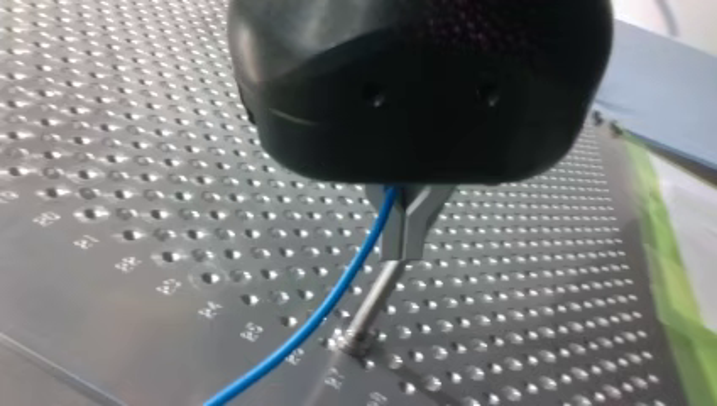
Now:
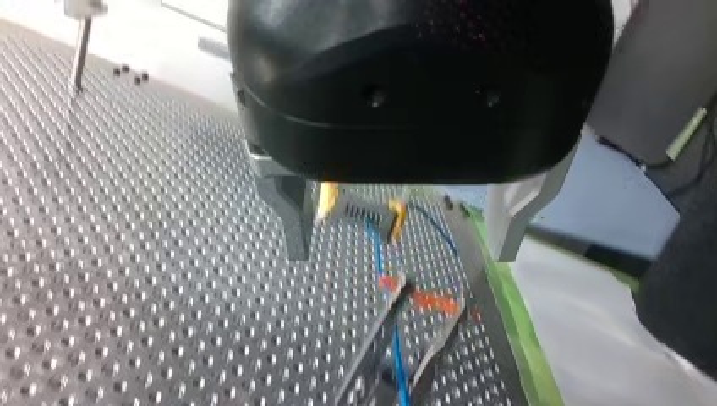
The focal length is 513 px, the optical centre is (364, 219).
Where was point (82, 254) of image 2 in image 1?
[208, 69]
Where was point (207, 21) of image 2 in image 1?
out of view
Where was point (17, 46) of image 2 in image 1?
out of view
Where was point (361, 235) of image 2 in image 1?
hidden
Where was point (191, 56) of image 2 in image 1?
out of view
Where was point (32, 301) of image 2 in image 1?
[157, 91]
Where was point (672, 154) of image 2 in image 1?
out of view
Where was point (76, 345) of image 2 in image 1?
[189, 131]
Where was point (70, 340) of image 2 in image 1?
[184, 127]
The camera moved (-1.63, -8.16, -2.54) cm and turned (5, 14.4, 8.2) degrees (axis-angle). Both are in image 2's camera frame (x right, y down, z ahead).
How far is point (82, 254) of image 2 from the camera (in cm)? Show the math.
Match in image 1: (208, 69)
Lens distortion: small
Corrected for the turn = (208, 69) rotated by (-5, -14.4, -8.2) degrees = (38, 137)
Disparity in y = 137 - 254 = -117 px
Pixels from centre = 137 - 219 = -82 px
Depth = (focal length * move down - pixels from centre * move ahead) / disparity = (513 * (-8.16) - (-82) * (-2.54)) / (-117) = (-4186.08 - 208.28) / (-117) = -4394.36 / (-117) = 37.6 cm
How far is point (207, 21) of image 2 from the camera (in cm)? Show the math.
Match in image 1: out of view, so can't triangulate
Depth ≈ 113.8 cm
